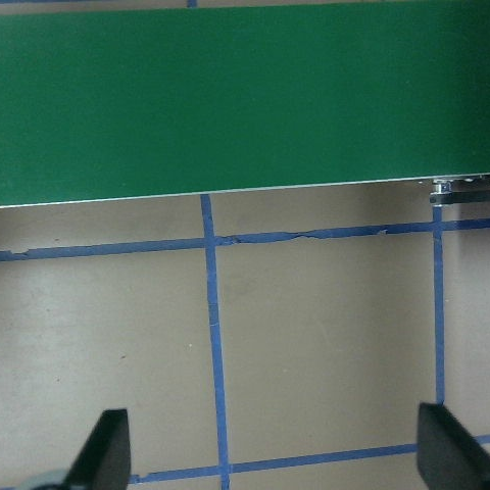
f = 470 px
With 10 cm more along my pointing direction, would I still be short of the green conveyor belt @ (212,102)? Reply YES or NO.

YES

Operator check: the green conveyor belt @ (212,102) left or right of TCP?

Left

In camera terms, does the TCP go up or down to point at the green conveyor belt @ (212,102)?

Up

